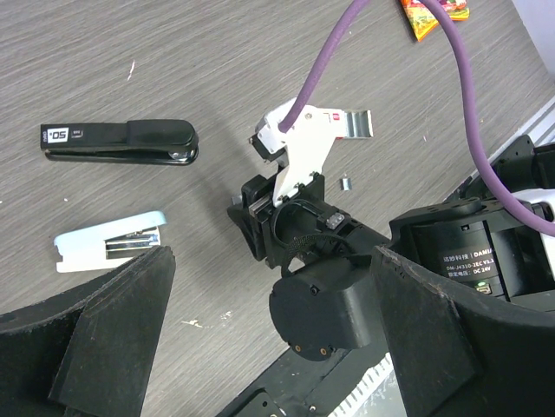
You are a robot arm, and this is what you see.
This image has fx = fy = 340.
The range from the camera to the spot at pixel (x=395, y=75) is 514 mm.
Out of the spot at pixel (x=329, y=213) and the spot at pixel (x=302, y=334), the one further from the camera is the spot at pixel (x=329, y=213).
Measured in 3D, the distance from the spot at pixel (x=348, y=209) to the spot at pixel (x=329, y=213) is 193 mm.
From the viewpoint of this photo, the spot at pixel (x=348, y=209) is 465 mm away.
